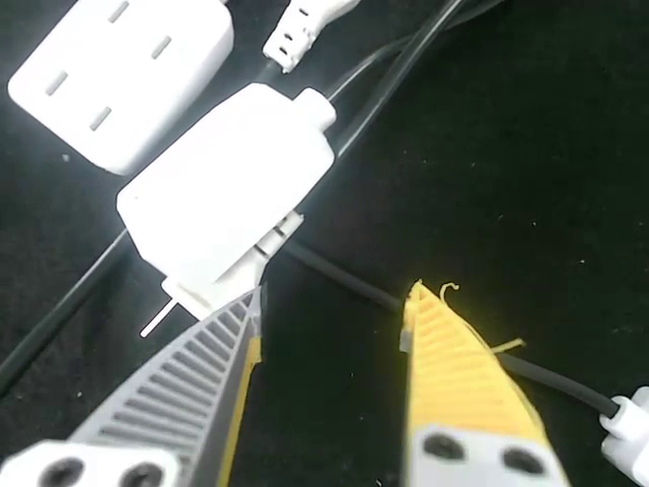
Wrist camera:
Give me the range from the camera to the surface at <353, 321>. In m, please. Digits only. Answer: 0.135
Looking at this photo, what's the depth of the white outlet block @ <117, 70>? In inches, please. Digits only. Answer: 4.2
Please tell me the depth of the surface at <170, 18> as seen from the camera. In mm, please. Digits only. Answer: 109
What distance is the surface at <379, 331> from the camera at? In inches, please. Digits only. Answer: 5.4
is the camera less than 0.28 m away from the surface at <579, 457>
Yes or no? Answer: yes
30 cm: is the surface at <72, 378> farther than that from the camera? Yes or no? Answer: no
